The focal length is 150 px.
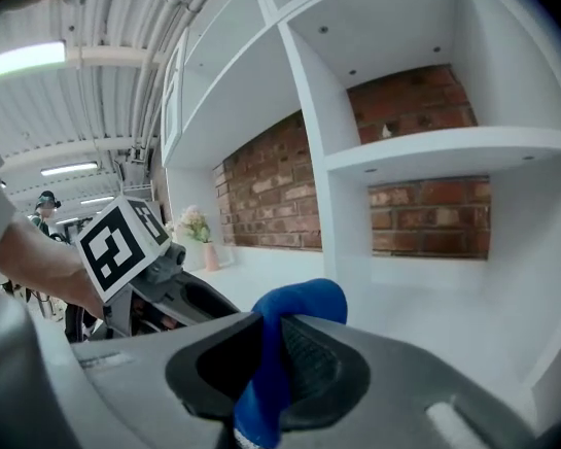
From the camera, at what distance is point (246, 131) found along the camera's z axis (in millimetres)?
486

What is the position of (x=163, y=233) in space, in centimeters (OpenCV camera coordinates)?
(-13.0, 0.9, 14.6)

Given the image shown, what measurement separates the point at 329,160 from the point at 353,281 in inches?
6.77

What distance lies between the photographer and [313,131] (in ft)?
0.483

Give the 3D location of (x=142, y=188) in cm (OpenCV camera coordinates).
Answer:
(-269.4, -73.4, 239.2)

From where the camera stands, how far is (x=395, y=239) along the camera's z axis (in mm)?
360

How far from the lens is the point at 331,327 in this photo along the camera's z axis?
76 mm

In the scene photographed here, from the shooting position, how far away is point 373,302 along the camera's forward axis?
0.856ft

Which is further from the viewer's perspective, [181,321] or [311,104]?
[311,104]

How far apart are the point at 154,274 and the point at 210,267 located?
56.5 centimetres

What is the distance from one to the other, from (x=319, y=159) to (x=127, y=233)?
0.604ft

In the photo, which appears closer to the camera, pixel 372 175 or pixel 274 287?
pixel 372 175

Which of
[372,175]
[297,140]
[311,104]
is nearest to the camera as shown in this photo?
[311,104]

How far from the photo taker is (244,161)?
2.305 feet

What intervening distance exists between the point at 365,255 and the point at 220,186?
0.855 metres

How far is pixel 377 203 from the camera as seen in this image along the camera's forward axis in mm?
382

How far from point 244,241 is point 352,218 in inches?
26.41

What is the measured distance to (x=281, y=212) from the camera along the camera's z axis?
0.607 metres

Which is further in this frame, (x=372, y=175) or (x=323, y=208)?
(x=372, y=175)

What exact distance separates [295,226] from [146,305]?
0.506m

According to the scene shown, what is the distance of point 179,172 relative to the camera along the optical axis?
641 mm

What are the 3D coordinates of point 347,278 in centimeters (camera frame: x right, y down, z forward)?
(8.8, 7.0, 18.8)

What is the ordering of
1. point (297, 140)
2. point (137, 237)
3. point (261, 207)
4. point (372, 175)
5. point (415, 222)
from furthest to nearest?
1. point (261, 207)
2. point (297, 140)
3. point (415, 222)
4. point (372, 175)
5. point (137, 237)
